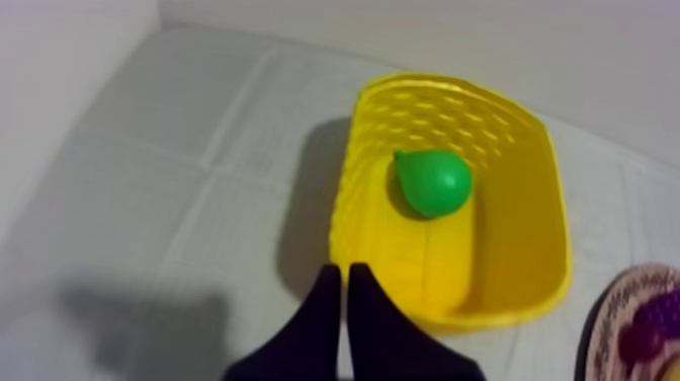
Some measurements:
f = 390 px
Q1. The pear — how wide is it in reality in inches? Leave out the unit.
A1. 2.9

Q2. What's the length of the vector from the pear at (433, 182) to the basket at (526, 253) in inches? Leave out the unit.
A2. 4.3

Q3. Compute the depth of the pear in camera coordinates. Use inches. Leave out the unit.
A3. 14.3

